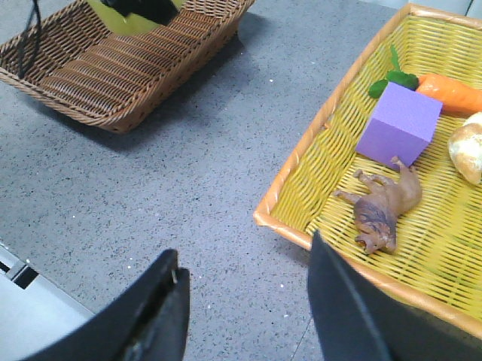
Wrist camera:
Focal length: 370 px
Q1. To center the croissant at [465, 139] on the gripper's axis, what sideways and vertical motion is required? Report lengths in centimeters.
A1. right: 23 cm, down: 3 cm

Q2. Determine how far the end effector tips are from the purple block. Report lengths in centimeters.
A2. 31 cm

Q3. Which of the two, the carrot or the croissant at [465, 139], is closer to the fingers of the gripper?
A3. the croissant

